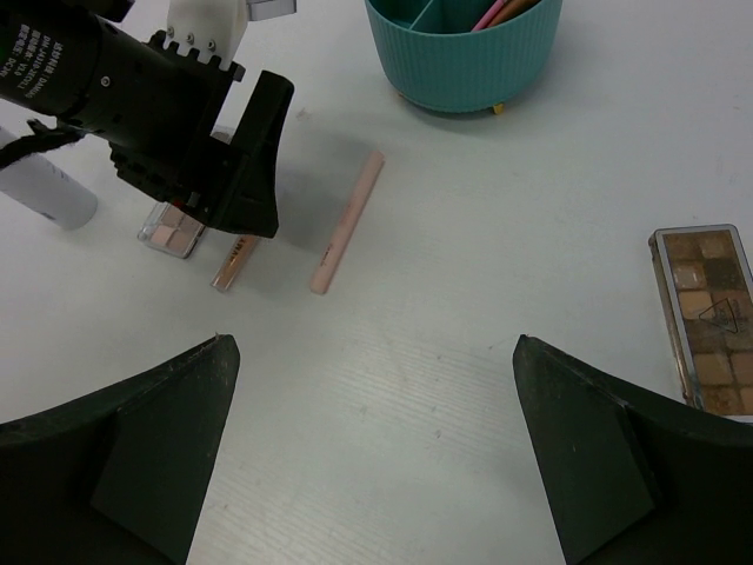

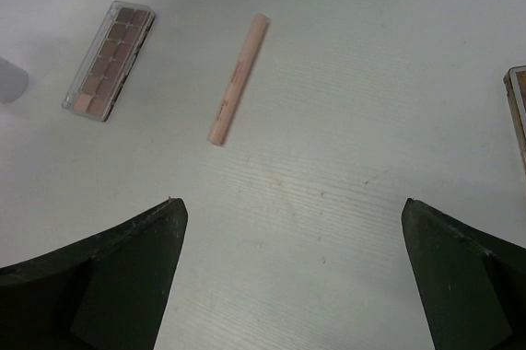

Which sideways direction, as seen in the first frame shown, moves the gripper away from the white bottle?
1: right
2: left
1

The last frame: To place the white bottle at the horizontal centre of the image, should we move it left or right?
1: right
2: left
1

